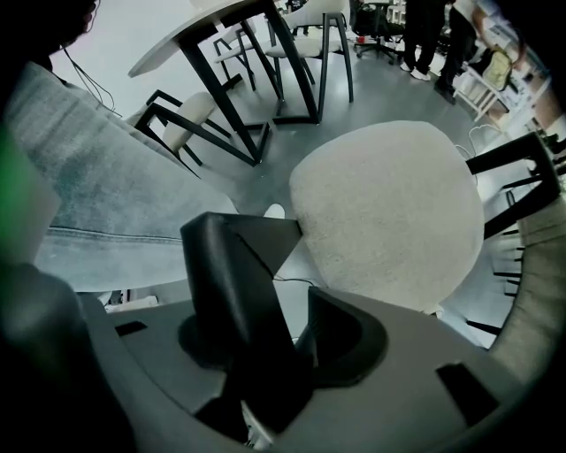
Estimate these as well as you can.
In camera coordinates, the point at (241, 128) has a depth of 55.9 cm.
Between the point at (265, 211) and the point at (259, 113), the object deeper in the scene is the point at (259, 113).
Looking at the point at (286, 149) and the point at (220, 157), the one further back is the point at (220, 157).
The distance between the lens and the point at (225, 167) is 87.2 cm.
The camera sees the point at (228, 188) at a depth of 83.6 cm.
